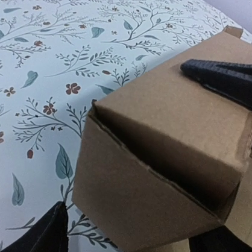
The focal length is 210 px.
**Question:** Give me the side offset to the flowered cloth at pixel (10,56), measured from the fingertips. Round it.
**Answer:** 15 cm left

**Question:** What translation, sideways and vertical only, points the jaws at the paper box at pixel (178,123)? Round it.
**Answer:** 1 cm right; 6 cm up

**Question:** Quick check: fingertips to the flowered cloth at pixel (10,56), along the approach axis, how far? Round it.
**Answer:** approx. 16 cm

